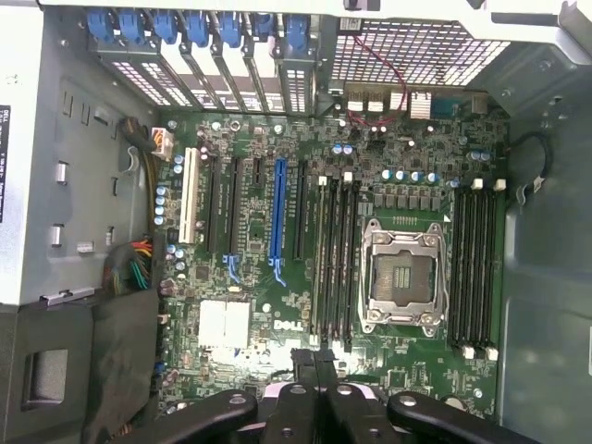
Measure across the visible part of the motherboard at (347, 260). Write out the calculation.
Real size ~ 30.4 cm
Edge pixels: (165, 254), (500, 266)
Size in pixels = sqrt((500 - 165)**2 + (266 - 254)**2) = 335 px
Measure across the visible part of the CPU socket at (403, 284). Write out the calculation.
Real size ~ 8.3 cm
Edge pixels: (401, 324), (406, 232)
Size in pixels = sqrt((406 - 401)**2 + (324 - 232)**2) = 92 px
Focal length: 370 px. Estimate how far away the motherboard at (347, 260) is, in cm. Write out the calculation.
Distance from the camera = focal length * real size / size in pixels = 370 * 30.4 / 335 = 33.6 cm
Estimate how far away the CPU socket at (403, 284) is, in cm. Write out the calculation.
Distance from the camera = focal length * real size / size in pixels = 370 * 8.3 / 92 = 33.4 cm
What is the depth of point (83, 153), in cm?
24.1
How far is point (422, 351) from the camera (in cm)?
32.7
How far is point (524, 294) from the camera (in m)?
0.30
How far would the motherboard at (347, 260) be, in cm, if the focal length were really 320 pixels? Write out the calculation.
Distance from the camera = focal length * real size / size in pixels = 320 * 30.4 / 335 = 29.0 cm
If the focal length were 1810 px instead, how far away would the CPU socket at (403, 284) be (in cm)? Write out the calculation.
Distance from the camera = focal length * real size / size in pixels = 1810 * 8.3 / 92 = 163.3 cm
